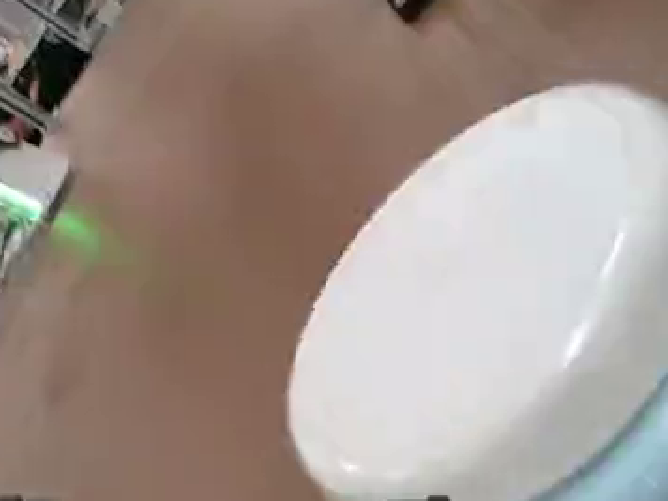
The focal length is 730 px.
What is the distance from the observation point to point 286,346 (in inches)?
14.98

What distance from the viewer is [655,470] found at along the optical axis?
0.177 metres

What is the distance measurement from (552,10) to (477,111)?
0.188ft

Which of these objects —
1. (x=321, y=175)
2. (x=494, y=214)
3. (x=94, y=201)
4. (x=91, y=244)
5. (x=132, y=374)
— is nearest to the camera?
(x=494, y=214)

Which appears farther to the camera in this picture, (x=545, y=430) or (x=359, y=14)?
(x=359, y=14)

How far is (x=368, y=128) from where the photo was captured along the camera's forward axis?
1.424 ft

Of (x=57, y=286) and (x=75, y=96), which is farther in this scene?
(x=75, y=96)

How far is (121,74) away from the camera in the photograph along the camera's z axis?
126.7 centimetres

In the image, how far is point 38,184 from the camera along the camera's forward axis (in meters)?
1.103

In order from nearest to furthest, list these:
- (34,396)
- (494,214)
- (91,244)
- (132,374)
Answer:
(494,214) → (132,374) → (34,396) → (91,244)

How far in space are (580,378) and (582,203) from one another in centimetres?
6.0

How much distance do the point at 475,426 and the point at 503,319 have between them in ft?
0.116

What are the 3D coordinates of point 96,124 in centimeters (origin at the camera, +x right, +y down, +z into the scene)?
(-39.8, -21.0, 119.6)

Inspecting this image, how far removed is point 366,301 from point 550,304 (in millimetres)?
87

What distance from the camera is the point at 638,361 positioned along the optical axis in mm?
186

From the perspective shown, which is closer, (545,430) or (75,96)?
(545,430)

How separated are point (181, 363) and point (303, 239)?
0.403 feet

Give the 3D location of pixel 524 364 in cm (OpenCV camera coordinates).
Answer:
(5.4, 3.3, 21.1)

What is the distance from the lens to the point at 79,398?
59.2cm

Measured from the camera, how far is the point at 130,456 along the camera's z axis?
1.506 feet

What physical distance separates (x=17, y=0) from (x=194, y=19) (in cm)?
154.3

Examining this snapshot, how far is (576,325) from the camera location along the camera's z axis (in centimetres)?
20.3

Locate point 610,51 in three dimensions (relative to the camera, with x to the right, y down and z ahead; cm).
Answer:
(11.1, -8.0, 30.6)
